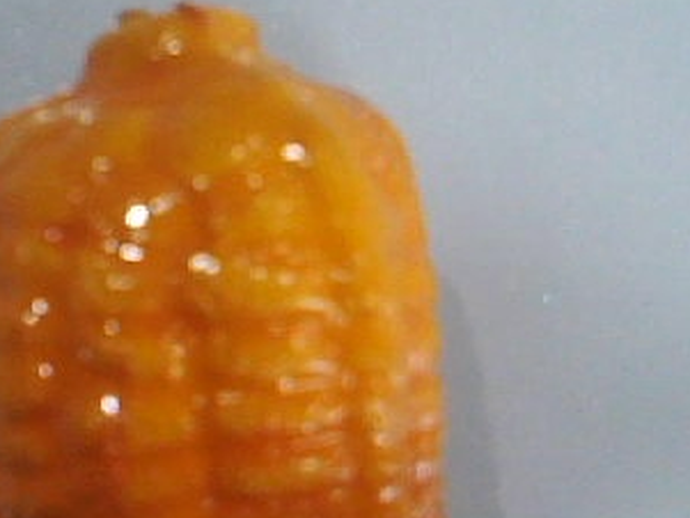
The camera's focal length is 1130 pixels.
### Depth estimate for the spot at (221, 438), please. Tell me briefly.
Close to 8.1 cm.

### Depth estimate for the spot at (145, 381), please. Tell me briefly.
Close to 8.0 cm.

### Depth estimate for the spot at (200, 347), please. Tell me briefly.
Close to 8.1 cm.

